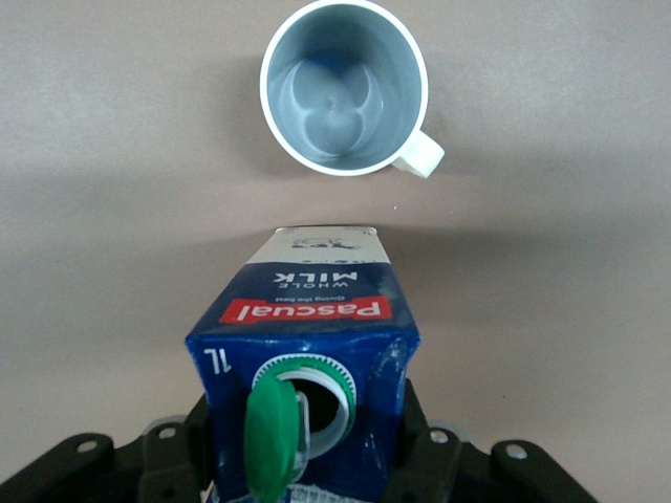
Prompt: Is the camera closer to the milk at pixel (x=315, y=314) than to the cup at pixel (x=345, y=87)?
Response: Yes

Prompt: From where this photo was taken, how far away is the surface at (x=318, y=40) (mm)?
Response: I'd estimate 243mm.

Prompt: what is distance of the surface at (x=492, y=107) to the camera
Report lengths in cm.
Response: Roughly 29.5cm.

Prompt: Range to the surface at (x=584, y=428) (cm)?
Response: Estimated at 38.5cm.

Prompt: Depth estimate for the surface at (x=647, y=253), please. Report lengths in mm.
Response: 339mm from the camera.

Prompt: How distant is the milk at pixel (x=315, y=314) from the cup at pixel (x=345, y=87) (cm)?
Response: Approximately 20.3cm.

